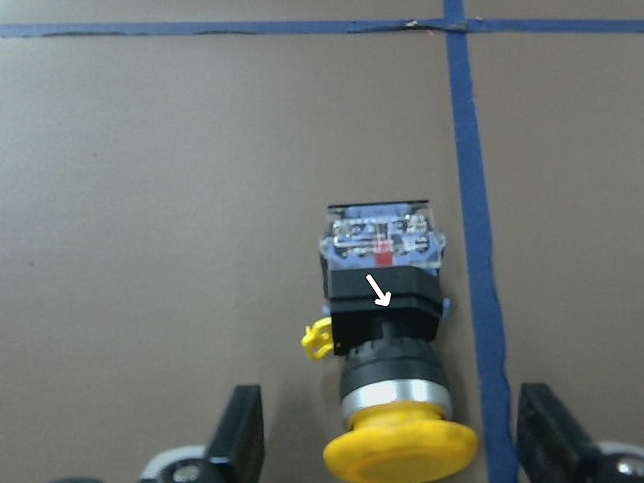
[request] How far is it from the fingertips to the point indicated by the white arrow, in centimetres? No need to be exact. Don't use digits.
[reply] three centimetres
